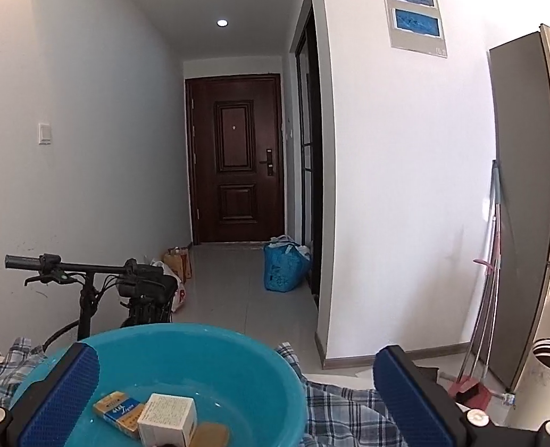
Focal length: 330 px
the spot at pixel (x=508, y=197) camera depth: 1.40 m.
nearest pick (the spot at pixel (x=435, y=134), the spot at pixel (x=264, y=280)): The spot at pixel (x=435, y=134).
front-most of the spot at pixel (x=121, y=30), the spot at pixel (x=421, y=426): The spot at pixel (x=421, y=426).
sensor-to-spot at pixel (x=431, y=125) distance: 1.44 m.
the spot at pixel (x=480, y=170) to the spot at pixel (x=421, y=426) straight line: 1.80 m.
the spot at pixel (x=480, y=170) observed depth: 1.48 m.
